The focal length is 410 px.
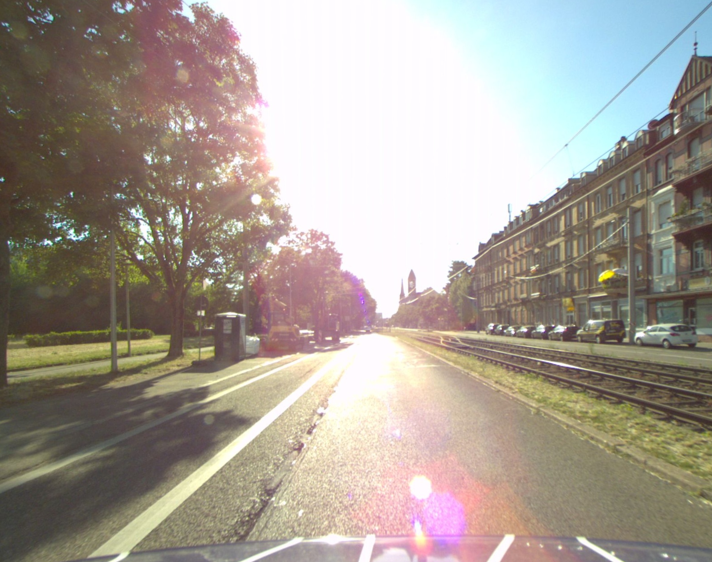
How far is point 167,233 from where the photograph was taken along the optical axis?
17043 mm

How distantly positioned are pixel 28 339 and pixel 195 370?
1387cm

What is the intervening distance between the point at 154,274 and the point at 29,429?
13.8 m

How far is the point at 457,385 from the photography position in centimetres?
1068

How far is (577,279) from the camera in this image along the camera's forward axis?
43.8 metres

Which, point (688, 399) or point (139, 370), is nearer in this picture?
point (688, 399)

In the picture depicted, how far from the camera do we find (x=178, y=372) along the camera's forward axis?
51.3 feet

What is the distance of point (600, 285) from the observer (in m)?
40.1

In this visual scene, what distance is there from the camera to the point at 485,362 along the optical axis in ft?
56.0

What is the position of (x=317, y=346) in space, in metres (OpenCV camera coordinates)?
(-3.34, 5.76, 35.42)

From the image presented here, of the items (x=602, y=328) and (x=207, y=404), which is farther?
(x=602, y=328)

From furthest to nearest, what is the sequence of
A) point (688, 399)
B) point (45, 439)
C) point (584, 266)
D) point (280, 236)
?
point (584, 266), point (280, 236), point (688, 399), point (45, 439)

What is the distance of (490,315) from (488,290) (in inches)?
194

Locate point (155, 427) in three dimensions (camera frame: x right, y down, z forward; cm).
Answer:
(-370, 272, 744)

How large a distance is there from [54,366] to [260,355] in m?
9.73

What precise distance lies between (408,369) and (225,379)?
6.56 metres

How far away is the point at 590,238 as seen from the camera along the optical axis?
137 ft

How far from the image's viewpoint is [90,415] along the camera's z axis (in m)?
8.31

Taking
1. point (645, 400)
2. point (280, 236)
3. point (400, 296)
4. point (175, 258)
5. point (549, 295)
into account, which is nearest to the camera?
point (645, 400)

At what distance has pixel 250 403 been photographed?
938 cm

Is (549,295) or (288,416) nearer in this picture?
(288,416)

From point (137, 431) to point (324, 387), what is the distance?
515 centimetres

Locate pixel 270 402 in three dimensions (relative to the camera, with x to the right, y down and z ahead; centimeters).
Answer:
(-198, 284, 936)
